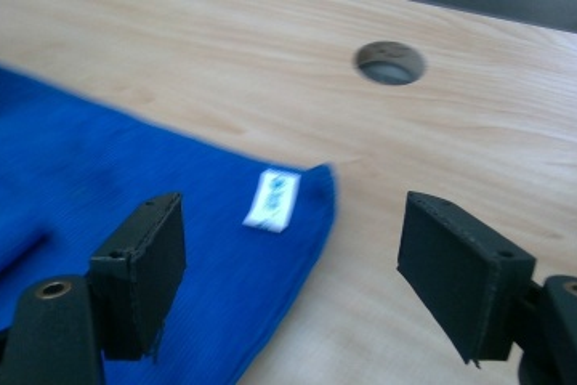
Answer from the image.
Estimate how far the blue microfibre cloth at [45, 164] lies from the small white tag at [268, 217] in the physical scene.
0.138 m

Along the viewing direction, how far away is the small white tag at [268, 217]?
0.180 m

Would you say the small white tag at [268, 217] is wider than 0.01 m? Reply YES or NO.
YES

